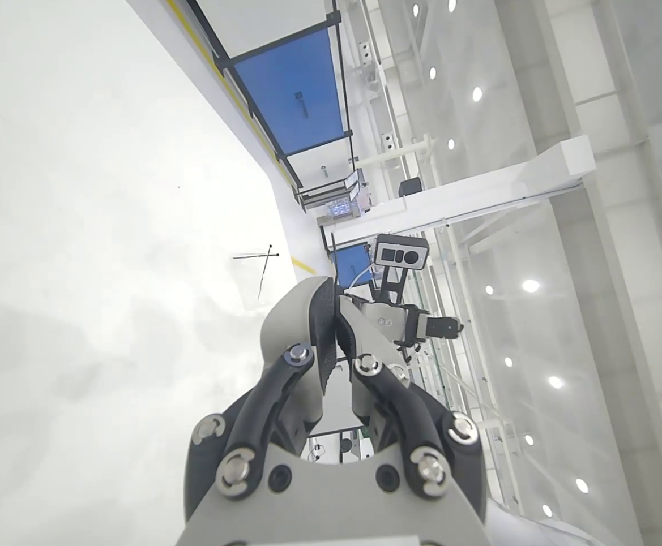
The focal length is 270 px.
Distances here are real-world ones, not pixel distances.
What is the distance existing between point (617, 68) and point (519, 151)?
1190 millimetres

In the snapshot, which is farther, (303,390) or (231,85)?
(231,85)

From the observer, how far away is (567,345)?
128.83 inches

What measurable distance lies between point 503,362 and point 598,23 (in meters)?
4.627

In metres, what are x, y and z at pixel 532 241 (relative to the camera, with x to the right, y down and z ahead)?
(2.983, -0.461, 3.752)

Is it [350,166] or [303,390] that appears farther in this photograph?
[350,166]

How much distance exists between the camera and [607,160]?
9.202ft

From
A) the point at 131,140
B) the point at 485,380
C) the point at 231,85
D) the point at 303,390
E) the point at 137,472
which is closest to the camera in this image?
the point at 303,390

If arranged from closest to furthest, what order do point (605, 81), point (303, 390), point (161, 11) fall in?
point (303, 390), point (161, 11), point (605, 81)

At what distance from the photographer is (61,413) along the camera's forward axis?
144 mm

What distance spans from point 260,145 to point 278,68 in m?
0.711

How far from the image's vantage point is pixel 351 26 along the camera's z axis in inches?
191.23

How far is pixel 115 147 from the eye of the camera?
0.251 metres

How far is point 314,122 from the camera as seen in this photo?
3046 mm

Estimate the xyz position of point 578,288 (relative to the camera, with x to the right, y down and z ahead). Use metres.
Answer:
(3.174, 0.204, 3.156)

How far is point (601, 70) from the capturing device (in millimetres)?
2781

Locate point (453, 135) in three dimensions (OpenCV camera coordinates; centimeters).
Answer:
(223.7, -247.0, 481.6)

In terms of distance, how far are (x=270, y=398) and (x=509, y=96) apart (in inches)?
204.30

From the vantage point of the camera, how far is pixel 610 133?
2777 mm

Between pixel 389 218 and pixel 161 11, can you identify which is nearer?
pixel 161 11

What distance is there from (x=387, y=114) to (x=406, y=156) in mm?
853

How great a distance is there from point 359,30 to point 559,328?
5.882 metres

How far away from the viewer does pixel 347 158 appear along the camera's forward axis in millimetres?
3613
